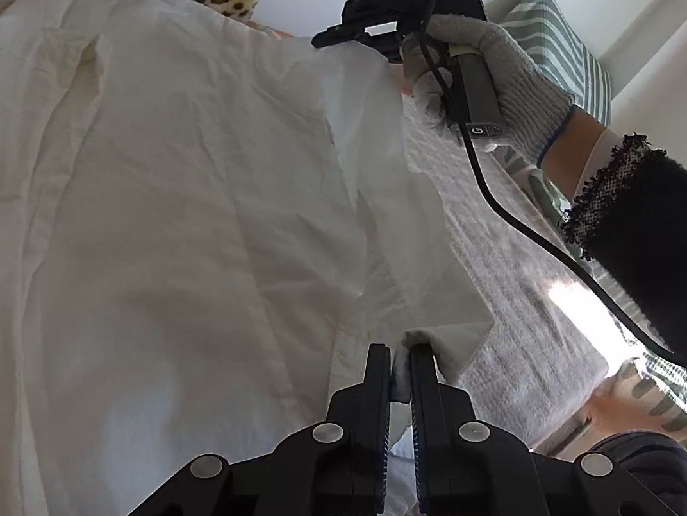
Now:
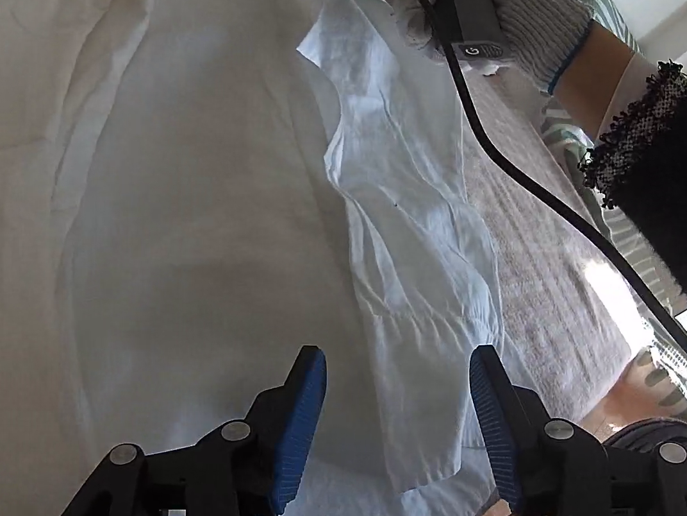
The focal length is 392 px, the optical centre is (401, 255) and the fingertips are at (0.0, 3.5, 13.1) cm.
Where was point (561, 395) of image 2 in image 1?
[511, 409]
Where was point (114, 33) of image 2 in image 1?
[74, 109]
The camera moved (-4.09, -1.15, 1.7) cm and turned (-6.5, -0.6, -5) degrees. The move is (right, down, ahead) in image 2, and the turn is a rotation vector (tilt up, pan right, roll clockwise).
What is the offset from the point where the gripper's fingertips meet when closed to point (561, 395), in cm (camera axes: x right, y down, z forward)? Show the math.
Same point in image 1: (511, 409)
Lens distortion: too large to triangulate
Depth by eye ≈ 24.9 cm
Right of the camera ≈ 11.4 cm
Down from the camera ≈ 9.9 cm
Offset = (right, down, depth) - fingertips = (11.4, 9.9, 24.9) - (0.0, 3.5, 13.1) = (11.4, 6.4, 11.8) cm
Between the fingers? no
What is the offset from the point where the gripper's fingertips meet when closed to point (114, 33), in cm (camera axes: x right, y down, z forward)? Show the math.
Same point in image 1: (74, 109)
Lens distortion: too large to triangulate
Depth by eye ≈ 14.1 cm
Right of the camera ≈ -15.3 cm
Down from the camera ≈ -11.8 cm
Offset = (right, down, depth) - fingertips = (-15.3, -11.8, 14.1) - (0.0, 3.5, 13.1) = (-15.3, -15.3, 1.0) cm
Between the fingers? no
